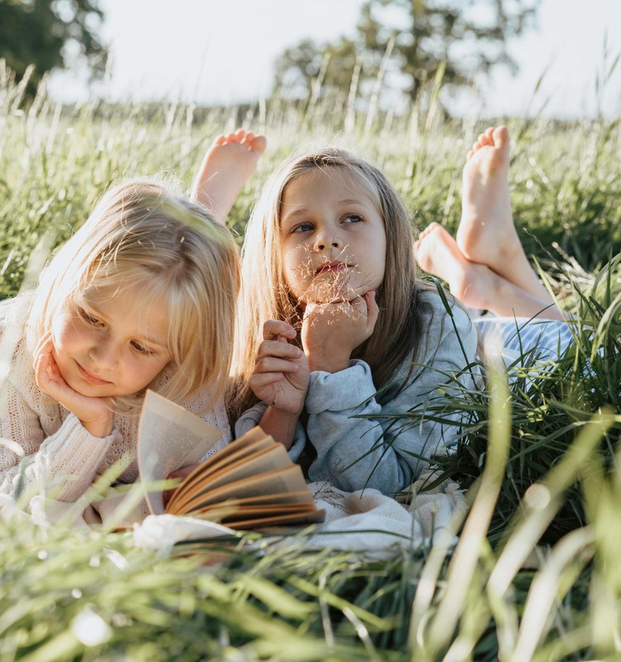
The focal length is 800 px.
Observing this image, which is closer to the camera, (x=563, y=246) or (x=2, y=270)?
(x=2, y=270)

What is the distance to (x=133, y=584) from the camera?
1.04m

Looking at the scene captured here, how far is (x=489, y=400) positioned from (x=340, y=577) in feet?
2.36

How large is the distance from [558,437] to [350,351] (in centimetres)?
76

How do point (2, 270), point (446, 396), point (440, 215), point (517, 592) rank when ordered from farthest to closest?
point (440, 215) → point (2, 270) → point (446, 396) → point (517, 592)

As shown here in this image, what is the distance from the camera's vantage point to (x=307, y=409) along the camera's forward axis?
87.7 inches

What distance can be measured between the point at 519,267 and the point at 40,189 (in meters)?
2.07

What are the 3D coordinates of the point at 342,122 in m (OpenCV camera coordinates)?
(0.28, -1.84, 7.06)

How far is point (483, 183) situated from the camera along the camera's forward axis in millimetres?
3379

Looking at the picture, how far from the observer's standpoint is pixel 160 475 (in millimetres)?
1695

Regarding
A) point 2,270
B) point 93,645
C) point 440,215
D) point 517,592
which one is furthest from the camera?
point 440,215

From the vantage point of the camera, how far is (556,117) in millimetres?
6316

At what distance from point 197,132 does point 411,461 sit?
4.34 m

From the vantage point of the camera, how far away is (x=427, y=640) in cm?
109

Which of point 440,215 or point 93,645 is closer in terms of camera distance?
point 93,645

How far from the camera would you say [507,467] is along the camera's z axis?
5.42 ft

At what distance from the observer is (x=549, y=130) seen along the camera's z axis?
573 centimetres

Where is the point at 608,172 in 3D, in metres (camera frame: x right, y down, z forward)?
(1.83, -0.98, 4.92)

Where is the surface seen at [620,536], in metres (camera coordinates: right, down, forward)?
(0.42, 0.28, 1.08)

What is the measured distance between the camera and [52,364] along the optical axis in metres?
1.94

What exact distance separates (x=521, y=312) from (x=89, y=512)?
1919 mm

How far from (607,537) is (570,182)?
13.0 ft

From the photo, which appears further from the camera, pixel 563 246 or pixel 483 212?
pixel 563 246
